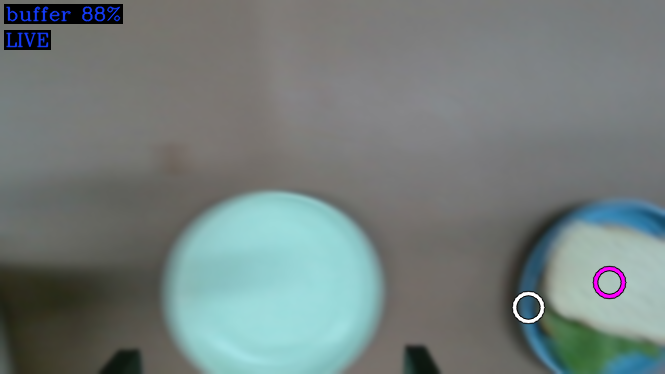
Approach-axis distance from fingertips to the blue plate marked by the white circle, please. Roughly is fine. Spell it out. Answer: Twenty-eight centimetres
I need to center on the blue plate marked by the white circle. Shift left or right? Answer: Right
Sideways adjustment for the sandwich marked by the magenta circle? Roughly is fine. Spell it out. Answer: Right by thirty-three centimetres
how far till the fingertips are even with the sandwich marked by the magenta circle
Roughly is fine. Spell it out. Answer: Twenty-nine centimetres
